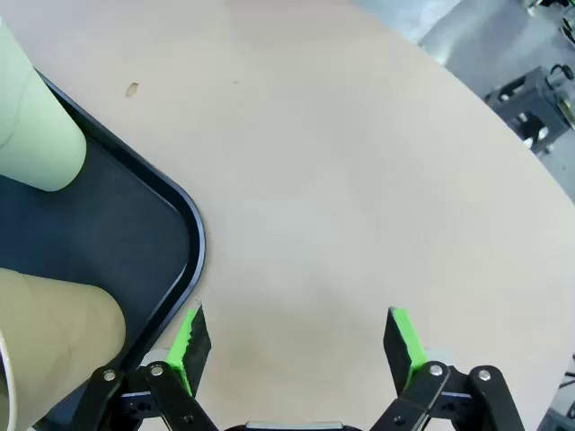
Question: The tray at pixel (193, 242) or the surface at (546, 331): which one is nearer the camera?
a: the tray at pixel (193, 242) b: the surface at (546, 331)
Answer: a: the tray at pixel (193, 242)

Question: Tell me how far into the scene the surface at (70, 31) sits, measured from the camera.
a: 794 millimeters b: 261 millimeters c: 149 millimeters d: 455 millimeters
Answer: b: 261 millimeters

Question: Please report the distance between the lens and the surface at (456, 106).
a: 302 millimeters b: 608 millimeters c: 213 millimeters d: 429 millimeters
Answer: a: 302 millimeters

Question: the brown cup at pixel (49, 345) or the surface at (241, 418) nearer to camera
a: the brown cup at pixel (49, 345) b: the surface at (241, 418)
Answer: a: the brown cup at pixel (49, 345)

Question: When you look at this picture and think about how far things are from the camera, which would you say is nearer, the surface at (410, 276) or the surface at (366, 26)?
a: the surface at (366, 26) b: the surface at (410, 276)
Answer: b: the surface at (410, 276)

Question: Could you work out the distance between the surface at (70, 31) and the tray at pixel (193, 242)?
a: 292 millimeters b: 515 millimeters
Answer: a: 292 millimeters

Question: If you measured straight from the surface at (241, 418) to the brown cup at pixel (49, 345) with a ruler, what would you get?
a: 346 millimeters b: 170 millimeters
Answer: b: 170 millimeters

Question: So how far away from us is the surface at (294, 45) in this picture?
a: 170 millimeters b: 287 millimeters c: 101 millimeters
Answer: b: 287 millimeters

